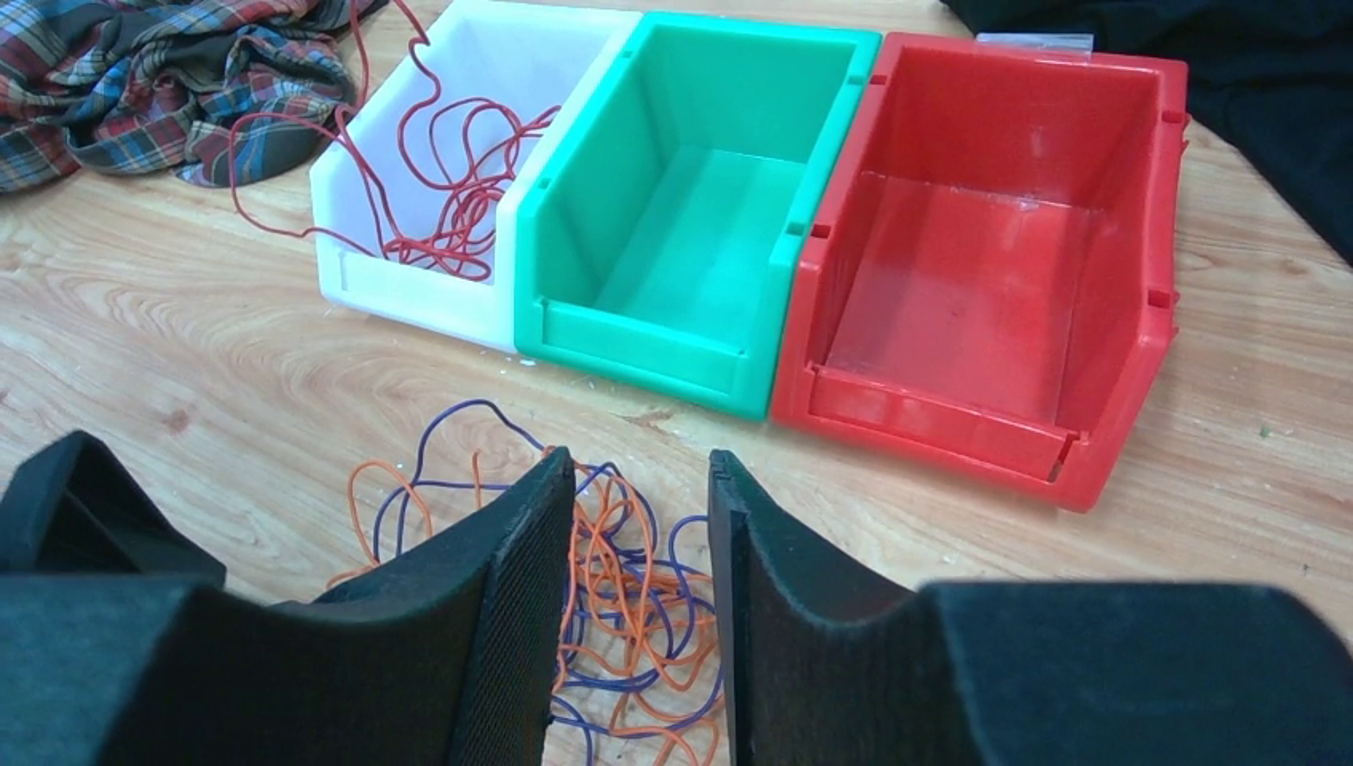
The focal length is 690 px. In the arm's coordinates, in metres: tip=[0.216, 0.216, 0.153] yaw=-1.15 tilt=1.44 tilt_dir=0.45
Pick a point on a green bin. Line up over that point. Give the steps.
Green bin: pixel (669, 206)
Where the gripper would land: (718, 623)
Offset right in the image ≈ -0.018 m
Offset up in the image ≈ 0.221 m
Image right, in the arm's axes = (cos(yaw), sin(yaw)) = (cos(-1.15), sin(-1.15)) = (0.408, -0.913)
Image up, in the arm's axes = (-sin(yaw), cos(yaw)) = (0.913, 0.408)
Move = offset right × image right + offset up × image up = -0.018 × (0.408, -0.913) + 0.221 × (0.913, 0.408) = (0.194, 0.107) m
New position = tip + move = (0.216, 0.216) + (0.194, 0.107) = (0.410, 0.323) m
Distance to move = √(0.194² + 0.107²) = 0.222 m
Lined up to begin with (within 0.02 m)? 0.222 ≥ 0.02, so no
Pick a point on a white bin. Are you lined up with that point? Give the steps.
White bin: pixel (519, 55)
Where the gripper would land: (718, 623)
Offset right in the image ≈ -0.096 m
Offset up in the image ≈ 0.299 m
Image right, in the arm's axes = (cos(yaw), sin(yaw)) = (cos(-1.15), sin(-1.15)) = (0.408, -0.913)
Image up, in the arm's axes = (-sin(yaw), cos(yaw)) = (0.913, 0.408)
Move = offset right × image right + offset up × image up = -0.096 × (0.408, -0.913) + 0.299 × (0.913, 0.408) = (0.234, 0.210) m
New position = tip + move = (0.216, 0.216) + (0.234, 0.210) = (0.450, 0.426) m
Distance to move = √(0.234² + 0.210²) = 0.314 m
Lined up (within 0.02 m)? 0.314 ≥ 0.02, so no
